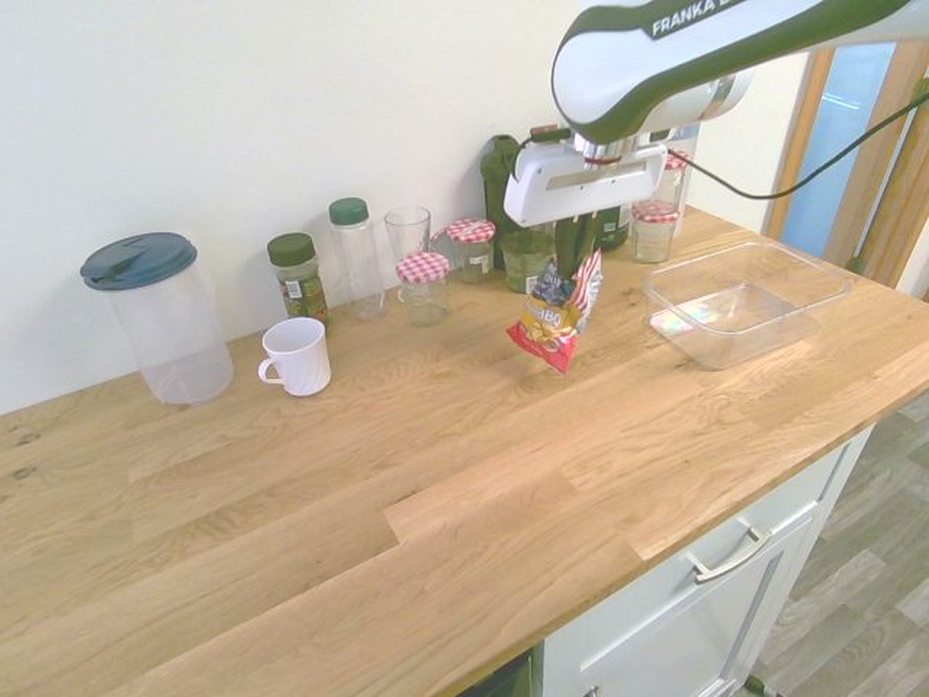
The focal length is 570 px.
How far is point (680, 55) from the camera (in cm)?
37.6
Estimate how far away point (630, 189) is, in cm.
65.9
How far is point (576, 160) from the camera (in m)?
0.593
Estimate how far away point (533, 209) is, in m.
0.607
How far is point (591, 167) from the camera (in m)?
0.600
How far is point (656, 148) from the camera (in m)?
0.626
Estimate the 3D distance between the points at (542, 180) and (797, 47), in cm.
27.8
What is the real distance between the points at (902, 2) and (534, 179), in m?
0.326
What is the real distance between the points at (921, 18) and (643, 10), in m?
0.157
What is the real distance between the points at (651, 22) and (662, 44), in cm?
1.7
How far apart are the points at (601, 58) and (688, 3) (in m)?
0.069
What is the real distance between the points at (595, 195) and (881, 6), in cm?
34.7
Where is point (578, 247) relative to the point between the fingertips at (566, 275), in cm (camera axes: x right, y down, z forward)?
0.8, -2.9, -3.6
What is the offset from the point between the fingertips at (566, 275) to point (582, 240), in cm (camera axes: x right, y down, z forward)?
1.2, -3.7, -4.3
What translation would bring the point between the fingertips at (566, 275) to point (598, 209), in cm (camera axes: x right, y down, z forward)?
2.6, -6.9, -6.2
